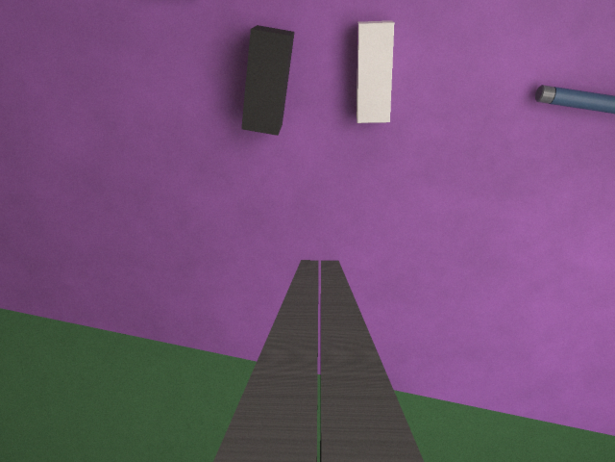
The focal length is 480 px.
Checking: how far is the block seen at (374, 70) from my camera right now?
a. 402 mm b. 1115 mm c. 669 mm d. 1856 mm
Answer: a
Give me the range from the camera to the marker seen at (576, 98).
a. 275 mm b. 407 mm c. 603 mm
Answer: b
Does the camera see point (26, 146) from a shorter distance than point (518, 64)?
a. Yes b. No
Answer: b
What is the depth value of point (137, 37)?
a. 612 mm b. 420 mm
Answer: b
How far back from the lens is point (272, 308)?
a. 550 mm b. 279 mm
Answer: a
